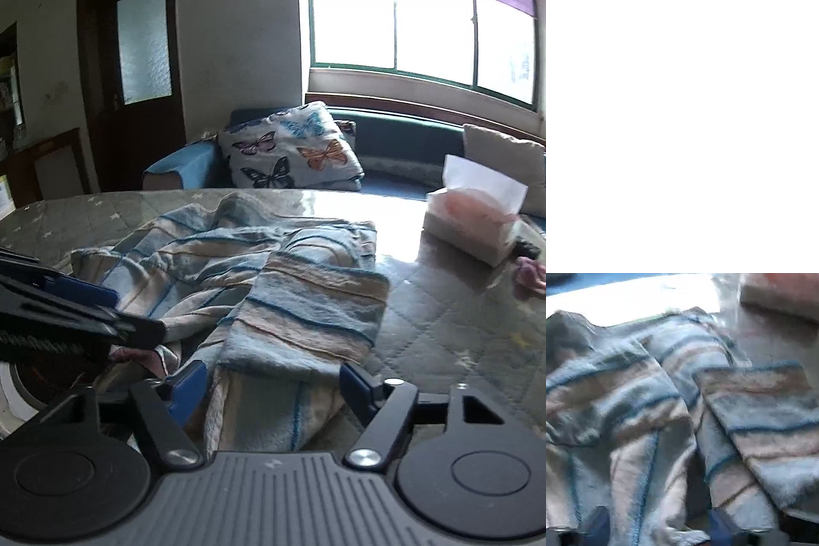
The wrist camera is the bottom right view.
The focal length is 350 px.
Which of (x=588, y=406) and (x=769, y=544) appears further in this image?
(x=588, y=406)

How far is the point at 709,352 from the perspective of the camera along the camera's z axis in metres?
0.30

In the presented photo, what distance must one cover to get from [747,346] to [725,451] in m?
0.19

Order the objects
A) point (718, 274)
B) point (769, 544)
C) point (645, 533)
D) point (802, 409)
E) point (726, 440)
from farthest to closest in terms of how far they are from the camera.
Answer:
point (718, 274)
point (802, 409)
point (726, 440)
point (645, 533)
point (769, 544)

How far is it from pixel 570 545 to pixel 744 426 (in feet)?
0.48

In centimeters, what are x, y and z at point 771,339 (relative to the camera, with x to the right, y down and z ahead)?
(10.5, -8.2, 39.1)

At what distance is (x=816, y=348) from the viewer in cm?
38.9

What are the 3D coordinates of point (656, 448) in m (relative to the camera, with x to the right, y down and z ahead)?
(-0.017, 0.026, 0.230)

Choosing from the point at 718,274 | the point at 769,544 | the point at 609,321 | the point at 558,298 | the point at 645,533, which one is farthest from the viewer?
the point at 718,274

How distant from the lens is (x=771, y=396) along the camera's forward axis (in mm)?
254

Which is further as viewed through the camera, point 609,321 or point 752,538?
point 609,321

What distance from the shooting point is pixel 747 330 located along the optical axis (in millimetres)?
401

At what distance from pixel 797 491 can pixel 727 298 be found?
350mm

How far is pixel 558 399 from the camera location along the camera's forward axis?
9.81 inches

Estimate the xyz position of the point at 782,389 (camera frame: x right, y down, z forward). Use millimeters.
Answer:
(79, -16, 261)

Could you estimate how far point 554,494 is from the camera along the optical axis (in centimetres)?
21.4

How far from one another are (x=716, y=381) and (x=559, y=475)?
12.9 cm

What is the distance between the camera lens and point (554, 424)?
0.24 metres

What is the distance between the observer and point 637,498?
21.0 cm

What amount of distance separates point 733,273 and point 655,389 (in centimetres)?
37.3

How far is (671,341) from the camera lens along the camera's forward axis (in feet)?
1.09

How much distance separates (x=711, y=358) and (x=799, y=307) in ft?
0.71

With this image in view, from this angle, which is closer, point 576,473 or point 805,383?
point 576,473
